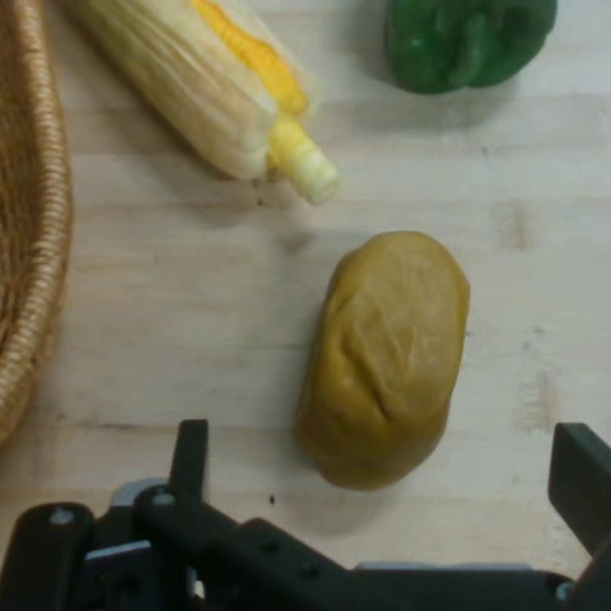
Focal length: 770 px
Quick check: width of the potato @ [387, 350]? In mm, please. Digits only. 45
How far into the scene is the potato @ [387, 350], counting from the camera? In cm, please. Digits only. 24
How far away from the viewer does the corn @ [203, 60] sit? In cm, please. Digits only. 29
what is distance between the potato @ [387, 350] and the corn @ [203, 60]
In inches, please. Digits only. 5
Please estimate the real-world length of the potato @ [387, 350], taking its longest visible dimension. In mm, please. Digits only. 88
